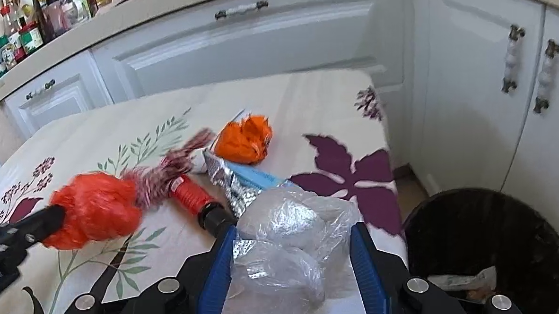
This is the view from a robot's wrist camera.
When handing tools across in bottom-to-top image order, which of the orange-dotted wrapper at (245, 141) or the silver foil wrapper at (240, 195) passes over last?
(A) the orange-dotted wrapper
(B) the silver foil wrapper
A
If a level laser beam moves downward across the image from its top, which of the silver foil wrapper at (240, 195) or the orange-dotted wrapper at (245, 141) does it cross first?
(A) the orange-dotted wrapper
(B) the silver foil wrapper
A
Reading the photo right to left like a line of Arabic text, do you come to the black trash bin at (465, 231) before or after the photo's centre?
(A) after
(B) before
B
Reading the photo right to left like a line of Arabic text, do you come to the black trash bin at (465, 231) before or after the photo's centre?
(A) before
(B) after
A
